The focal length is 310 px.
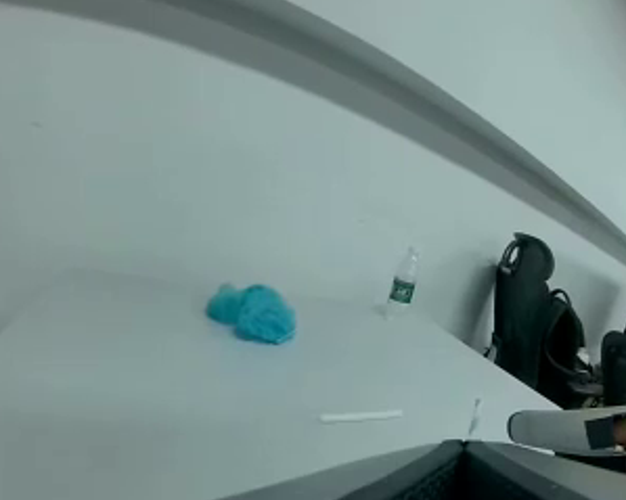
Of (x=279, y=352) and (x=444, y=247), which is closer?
(x=279, y=352)

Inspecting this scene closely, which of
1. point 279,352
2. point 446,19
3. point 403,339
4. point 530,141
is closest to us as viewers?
point 279,352

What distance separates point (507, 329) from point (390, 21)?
3.934 ft

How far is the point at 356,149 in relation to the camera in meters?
1.040

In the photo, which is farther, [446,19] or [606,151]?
[606,151]

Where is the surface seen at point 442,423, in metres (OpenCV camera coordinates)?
(0.183, 0.273, 0.419)

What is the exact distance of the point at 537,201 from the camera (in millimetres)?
1311

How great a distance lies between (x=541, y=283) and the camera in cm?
90.6

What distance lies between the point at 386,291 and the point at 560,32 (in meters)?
1.370

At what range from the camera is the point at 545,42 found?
96.6 centimetres

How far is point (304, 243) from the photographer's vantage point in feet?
3.488

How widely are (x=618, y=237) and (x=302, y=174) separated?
2.252 meters

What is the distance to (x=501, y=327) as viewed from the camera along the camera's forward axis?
1174mm

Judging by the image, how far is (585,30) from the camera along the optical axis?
1003mm

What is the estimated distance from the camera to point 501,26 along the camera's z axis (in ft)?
2.971

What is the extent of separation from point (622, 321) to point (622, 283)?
0.530 meters

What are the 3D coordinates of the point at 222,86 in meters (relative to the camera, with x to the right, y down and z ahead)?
(-0.269, -0.443, 0.906)

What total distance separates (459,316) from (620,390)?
81.8 centimetres

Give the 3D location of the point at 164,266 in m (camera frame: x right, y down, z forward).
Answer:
(-0.426, 0.039, 0.963)

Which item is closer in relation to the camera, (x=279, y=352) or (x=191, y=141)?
(x=279, y=352)

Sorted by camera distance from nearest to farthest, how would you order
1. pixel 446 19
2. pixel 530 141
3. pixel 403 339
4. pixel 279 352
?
pixel 279 352 < pixel 403 339 < pixel 446 19 < pixel 530 141

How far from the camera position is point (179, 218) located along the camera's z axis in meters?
0.952

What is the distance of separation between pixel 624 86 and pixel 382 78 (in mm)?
1559
